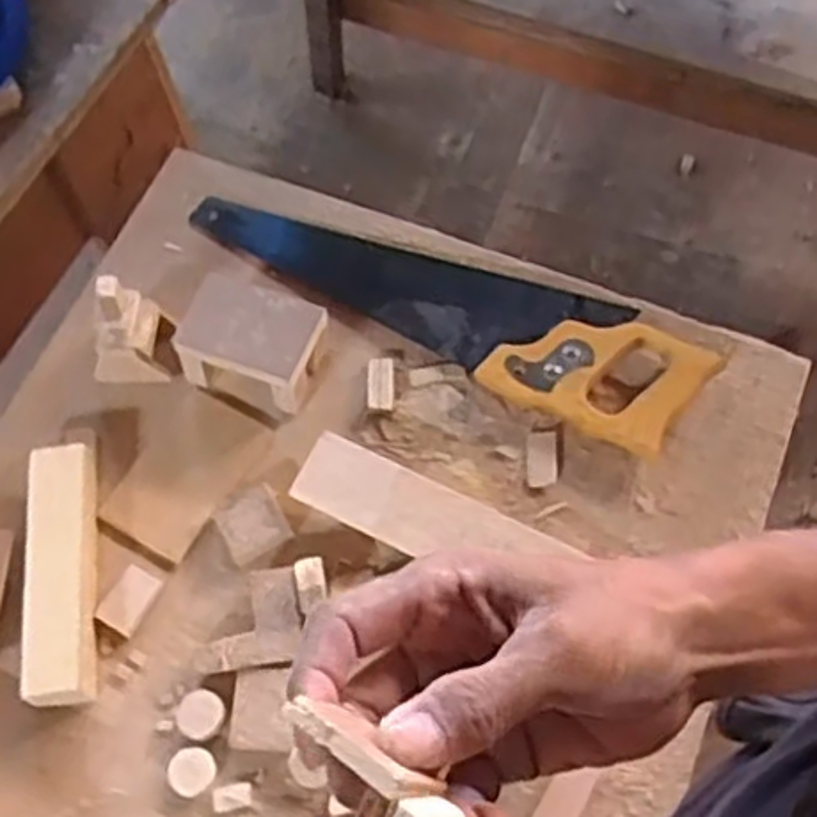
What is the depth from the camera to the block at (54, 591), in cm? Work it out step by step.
Edge pixels: (60, 444), (57, 709)
Real span across the view ≈ 17.6 cm
Span in the image = √((60 - 57)² + (709 - 444)²) = 265 px
Focal length ≈ 1040 px
Distance from the camera = focal length · real span / span in the image = 1040 · 17.6 / 265 = 69.1 cm
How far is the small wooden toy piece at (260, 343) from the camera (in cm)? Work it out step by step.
Edge pixels: (180, 319), (309, 379)
Real span across the view ≈ 10.2 cm
Span in the image = √((309 - 180)² + (379 - 319)²) = 142 px
Distance from the camera = focal length · real span / span in the image = 1040 · 10.2 / 142 = 74.7 cm
